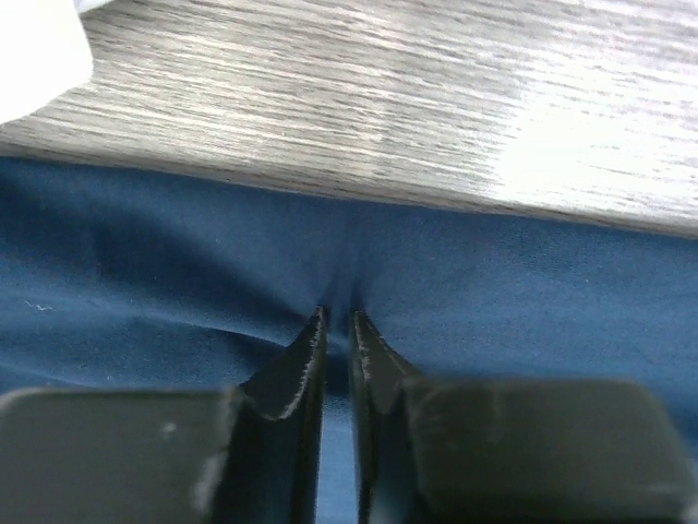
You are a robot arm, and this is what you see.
[request] What is the distance between the camera and the point at (121,97) (mm)? Return JSON.
[reply] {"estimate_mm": 112}
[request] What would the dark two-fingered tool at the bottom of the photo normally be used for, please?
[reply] Gripping and picking things up
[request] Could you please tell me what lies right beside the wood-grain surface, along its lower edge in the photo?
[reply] A blue cloth lies next to the wood-grain surface.
[request] Which of these two is further from the camera: the navy cloth near (163,251), the point at (629,34)? Return JSON.
[reply] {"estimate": "navy cloth near (163,251)"}
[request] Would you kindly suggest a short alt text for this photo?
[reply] Gripper over fabric beside a wood-grain surface
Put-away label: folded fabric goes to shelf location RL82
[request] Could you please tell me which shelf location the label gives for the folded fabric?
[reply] RL82
